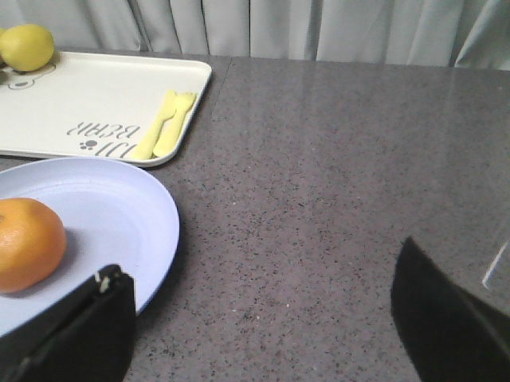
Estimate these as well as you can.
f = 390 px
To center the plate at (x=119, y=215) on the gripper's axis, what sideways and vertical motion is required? left 132 millimetres, then down 92 millimetres
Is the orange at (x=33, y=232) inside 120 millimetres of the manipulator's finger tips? no
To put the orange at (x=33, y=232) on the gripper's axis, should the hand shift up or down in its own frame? down
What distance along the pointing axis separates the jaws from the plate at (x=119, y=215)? 244 millimetres
